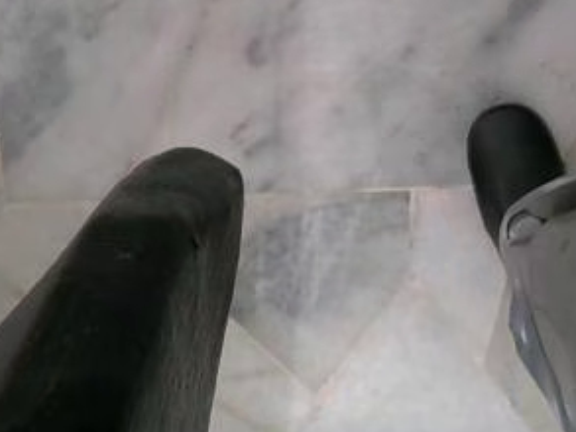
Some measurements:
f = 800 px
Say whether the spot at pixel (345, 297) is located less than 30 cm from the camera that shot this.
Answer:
no
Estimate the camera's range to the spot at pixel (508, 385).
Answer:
From the viewpoint of this photo, the spot at pixel (508, 385) is 64.3 cm away.
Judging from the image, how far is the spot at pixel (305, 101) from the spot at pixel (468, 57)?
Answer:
In the real scene, the spot at pixel (305, 101) and the spot at pixel (468, 57) are separated by 13.5 cm, point to point.
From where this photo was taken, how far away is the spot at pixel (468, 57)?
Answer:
Relative to the camera, the spot at pixel (468, 57) sits at a depth of 60.3 cm.
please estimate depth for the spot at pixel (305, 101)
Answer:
From where the picture was taken, the spot at pixel (305, 101) is about 64.3 cm away.
